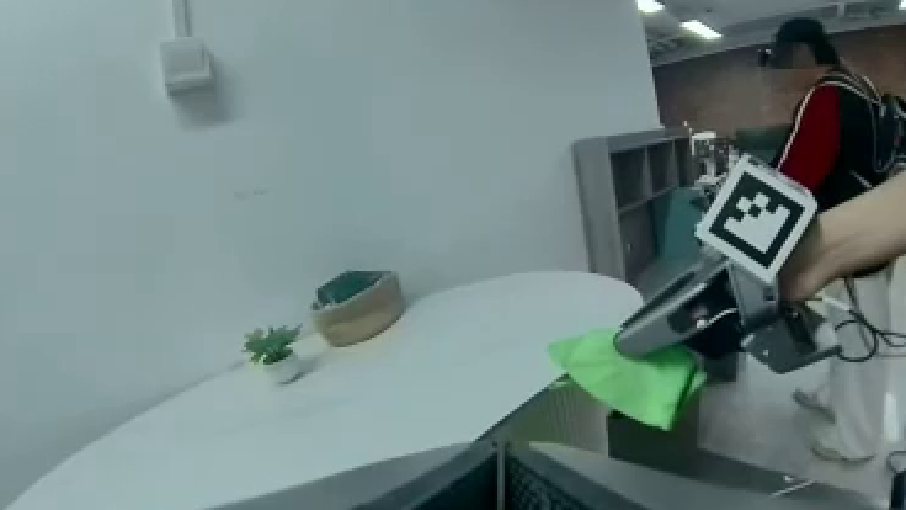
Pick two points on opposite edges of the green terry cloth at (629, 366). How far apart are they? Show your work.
Physical size ≈ 12.1 cm
Edges: (576, 335), (688, 401)
Size in pixels = √((688 - 576)² + (401 - 335)²) = 130 px
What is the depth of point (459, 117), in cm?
97.3
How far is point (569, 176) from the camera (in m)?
1.31
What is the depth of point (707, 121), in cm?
478.9
